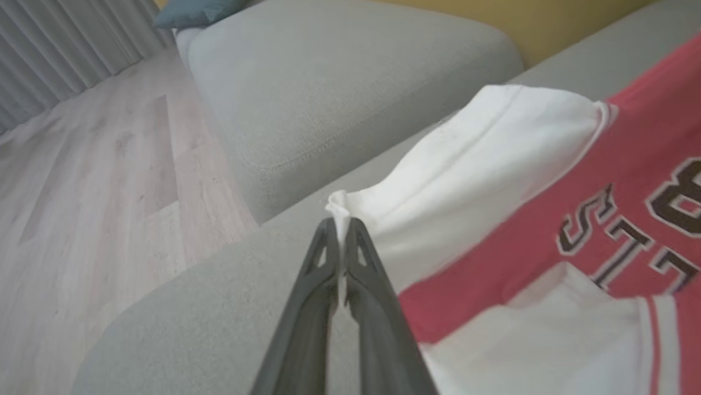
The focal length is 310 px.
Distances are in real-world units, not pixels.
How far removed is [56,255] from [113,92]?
1862 mm

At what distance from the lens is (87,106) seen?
88.94 inches

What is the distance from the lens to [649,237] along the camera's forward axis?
0.641 feet

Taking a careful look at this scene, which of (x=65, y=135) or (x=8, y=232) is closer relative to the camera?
(x=8, y=232)

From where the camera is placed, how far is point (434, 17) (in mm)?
649

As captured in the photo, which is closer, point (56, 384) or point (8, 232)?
point (56, 384)

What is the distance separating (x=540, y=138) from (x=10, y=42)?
152.09 inches

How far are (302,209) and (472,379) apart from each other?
240 mm

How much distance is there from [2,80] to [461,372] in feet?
13.03

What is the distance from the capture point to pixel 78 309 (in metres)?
0.82

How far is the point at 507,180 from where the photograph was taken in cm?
13.2

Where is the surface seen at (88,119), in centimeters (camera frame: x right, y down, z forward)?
(-183.2, -54.9, 201.7)

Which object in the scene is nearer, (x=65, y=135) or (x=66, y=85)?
(x=65, y=135)

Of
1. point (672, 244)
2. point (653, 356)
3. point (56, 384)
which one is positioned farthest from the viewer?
point (56, 384)

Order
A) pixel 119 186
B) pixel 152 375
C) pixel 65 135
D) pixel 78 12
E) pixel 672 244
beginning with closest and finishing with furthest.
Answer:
pixel 672 244, pixel 152 375, pixel 119 186, pixel 65 135, pixel 78 12

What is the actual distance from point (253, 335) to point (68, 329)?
922 mm

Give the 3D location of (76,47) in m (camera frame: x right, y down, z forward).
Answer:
(-2.442, -1.342, 2.540)

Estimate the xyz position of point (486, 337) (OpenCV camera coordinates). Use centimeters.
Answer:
(8.0, 8.3, 18.0)

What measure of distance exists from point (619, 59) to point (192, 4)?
1.49 metres

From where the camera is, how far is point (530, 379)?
0.516 ft

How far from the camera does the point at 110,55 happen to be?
106.06 inches

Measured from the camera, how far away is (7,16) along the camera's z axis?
220.1cm

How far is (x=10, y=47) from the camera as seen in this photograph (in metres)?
2.31
